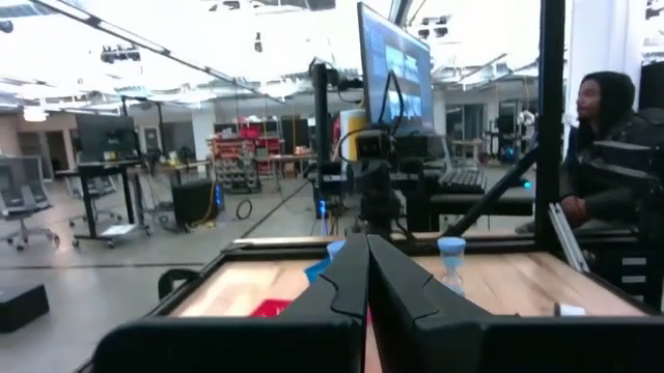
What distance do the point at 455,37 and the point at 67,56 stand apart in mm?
4726

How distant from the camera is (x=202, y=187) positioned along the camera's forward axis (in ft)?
11.999

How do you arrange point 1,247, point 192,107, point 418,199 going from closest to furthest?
point 418,199 → point 1,247 → point 192,107

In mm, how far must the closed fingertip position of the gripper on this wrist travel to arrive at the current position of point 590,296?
607

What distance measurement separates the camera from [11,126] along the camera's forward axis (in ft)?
13.438

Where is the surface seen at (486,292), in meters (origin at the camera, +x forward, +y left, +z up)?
(0.570, -0.258, -0.177)

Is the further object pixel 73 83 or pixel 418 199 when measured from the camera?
pixel 73 83

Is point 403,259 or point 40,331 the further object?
point 40,331

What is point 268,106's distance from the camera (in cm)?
452.8

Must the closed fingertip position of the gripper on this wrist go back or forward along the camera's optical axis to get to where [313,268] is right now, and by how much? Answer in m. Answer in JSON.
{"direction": "forward", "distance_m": 0.487}

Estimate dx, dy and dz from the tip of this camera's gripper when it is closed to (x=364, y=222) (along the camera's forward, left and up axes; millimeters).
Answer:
(677, -59, -58)

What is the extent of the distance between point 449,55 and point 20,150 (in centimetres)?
547.3

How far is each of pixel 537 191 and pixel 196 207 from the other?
3.469m

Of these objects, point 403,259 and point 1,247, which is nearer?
point 403,259

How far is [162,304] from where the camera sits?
564mm

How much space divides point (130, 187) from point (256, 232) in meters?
1.562

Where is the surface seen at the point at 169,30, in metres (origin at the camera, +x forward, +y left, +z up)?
(3.749, 1.863, 1.793)

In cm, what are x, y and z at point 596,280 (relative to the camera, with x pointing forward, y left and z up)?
(58.5, -46.0, -16.0)

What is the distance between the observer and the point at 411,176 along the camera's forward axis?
0.599 m

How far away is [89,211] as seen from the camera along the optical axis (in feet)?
10.966

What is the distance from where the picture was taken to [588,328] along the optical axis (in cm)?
3.5

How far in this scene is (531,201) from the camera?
0.953 metres

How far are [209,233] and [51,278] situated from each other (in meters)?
1.285

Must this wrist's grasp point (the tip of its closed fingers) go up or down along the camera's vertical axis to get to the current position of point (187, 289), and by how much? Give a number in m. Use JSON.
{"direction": "down", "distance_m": 0.169}

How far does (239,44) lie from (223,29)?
24.3 centimetres

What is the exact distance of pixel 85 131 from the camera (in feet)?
10.259

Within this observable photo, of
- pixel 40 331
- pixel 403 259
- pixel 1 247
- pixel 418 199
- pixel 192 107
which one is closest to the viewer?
pixel 403 259
